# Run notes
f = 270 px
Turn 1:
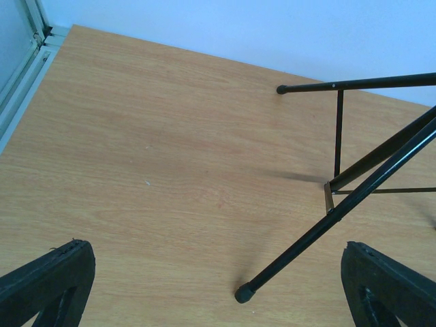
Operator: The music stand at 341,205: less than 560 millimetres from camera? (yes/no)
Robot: yes
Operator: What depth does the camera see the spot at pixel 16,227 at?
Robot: 321 millimetres.
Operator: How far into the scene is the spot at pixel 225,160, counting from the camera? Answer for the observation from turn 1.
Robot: Roughly 435 millimetres from the viewpoint.
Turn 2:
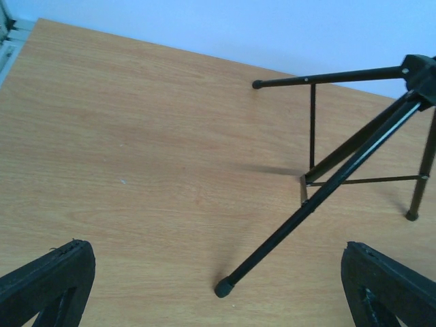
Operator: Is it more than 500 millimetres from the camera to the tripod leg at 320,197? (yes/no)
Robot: no
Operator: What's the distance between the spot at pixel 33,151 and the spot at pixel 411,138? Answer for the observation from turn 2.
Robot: Looks like 742 millimetres.
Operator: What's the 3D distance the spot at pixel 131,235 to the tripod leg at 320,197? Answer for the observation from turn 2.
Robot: Approximately 237 millimetres.
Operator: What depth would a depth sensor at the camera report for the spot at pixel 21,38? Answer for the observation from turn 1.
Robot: I'd estimate 468 millimetres.
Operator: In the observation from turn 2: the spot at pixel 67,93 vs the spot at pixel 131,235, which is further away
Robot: The spot at pixel 67,93, it's more distant.
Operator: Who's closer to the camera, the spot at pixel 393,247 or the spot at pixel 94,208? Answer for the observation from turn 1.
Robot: The spot at pixel 94,208 is closer to the camera.
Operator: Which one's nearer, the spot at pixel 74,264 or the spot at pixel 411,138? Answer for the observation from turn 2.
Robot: I'd say the spot at pixel 74,264.
